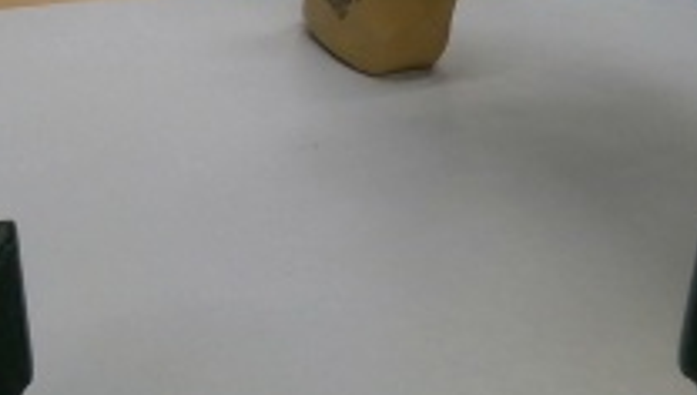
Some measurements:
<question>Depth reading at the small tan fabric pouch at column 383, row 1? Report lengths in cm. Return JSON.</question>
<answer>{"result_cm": 36.6}</answer>
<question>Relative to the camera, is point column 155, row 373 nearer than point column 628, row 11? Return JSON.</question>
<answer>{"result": true}</answer>
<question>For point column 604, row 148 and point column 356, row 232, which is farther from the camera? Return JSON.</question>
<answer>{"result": "point column 604, row 148"}</answer>
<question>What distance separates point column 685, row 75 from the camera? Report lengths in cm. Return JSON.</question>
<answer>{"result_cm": 46.4}</answer>
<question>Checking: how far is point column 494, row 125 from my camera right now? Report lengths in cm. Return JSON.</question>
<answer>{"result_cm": 36.9}</answer>
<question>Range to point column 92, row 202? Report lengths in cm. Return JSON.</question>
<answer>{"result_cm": 26.5}</answer>
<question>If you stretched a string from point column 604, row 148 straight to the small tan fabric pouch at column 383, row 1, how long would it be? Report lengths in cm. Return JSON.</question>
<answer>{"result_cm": 13.0}</answer>
